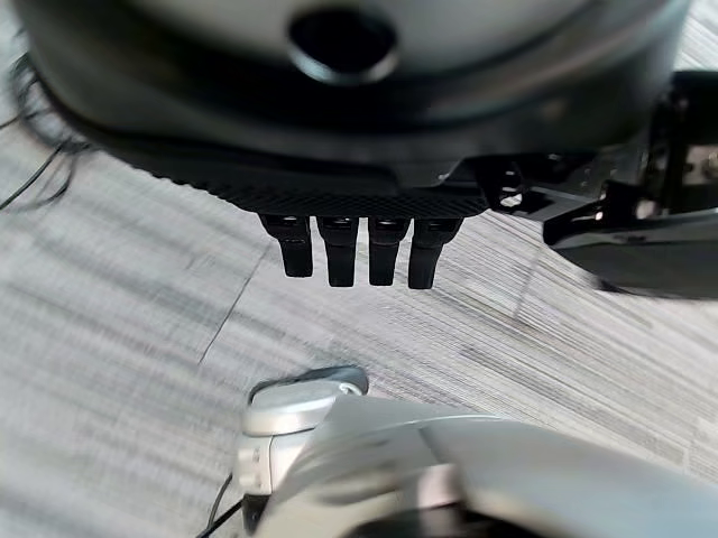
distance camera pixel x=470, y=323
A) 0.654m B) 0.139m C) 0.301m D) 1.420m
A
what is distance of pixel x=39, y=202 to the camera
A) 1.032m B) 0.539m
B
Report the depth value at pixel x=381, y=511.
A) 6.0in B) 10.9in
A
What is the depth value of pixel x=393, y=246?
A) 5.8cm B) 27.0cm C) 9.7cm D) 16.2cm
D
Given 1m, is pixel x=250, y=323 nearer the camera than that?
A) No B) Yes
B
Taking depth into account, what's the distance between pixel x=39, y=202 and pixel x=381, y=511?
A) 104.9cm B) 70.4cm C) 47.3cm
B
